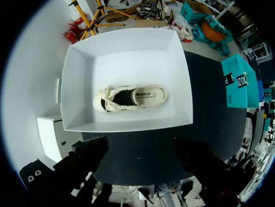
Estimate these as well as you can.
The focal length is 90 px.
the white box at (77, 85) z-depth: 285 mm
the surface at (95, 115) compared to the cream shoe at (131, 98), nearer: the cream shoe at (131, 98)
camera depth of the surface at (184, 105): 243 mm
distant one of the surface at (191, 97), the surface at (134, 136): the surface at (134, 136)
